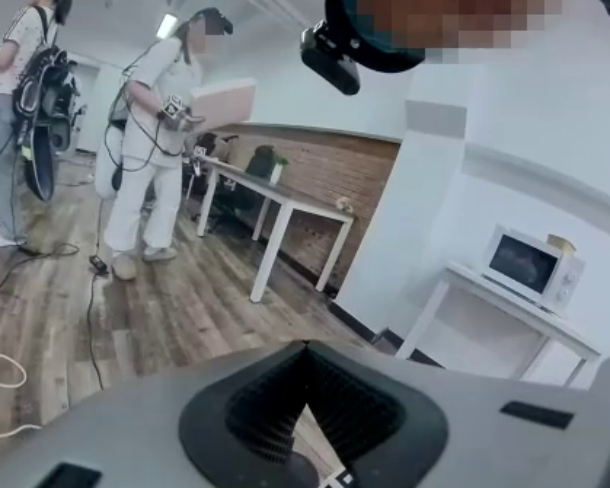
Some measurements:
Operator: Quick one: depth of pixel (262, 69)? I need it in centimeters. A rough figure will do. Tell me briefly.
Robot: Along the camera's viewing axis, pixel (262, 69) is 272 centimeters out.
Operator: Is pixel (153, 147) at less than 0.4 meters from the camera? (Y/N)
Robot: N.
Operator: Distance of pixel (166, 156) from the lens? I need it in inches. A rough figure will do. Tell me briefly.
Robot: The camera sees pixel (166, 156) at a depth of 42 inches.
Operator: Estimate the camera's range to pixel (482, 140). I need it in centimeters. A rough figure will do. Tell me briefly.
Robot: The camera sees pixel (482, 140) at a depth of 105 centimeters.
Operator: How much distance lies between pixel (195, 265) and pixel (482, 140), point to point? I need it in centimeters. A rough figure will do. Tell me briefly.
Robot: Measured in 3D, the distance from pixel (195, 265) to pixel (482, 140) is 215 centimeters.
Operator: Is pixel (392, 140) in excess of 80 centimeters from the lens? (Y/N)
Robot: Y.
